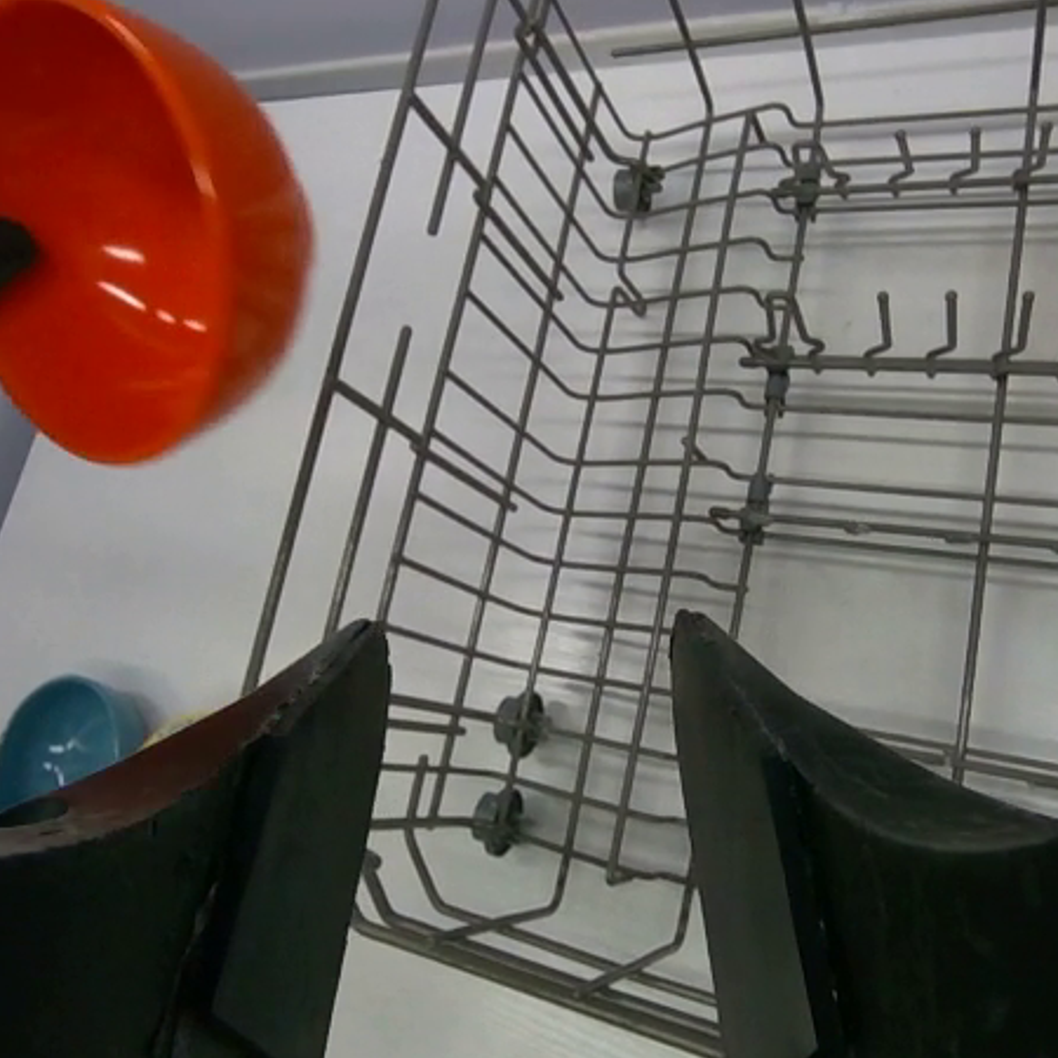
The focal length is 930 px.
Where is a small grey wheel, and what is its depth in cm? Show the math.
Pixel: (497, 814)
Endpoints: (498, 791), (498, 854)
Size in pixels = 854 − 791 = 63 px
True size ≈ 3.2 cm
Depth = focal length × true size ÷ size in pixels = 930 × 3.2 ÷ 63 = 47.2 cm
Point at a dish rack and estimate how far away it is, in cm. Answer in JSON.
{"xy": [805, 360], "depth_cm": 48.1}
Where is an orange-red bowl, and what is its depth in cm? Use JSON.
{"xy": [95, 130], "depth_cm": 24.3}
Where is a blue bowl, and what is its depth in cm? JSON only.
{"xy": [74, 725], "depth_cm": 63.3}
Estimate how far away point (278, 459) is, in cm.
65.2
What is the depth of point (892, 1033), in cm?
5.8
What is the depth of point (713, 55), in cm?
59.7
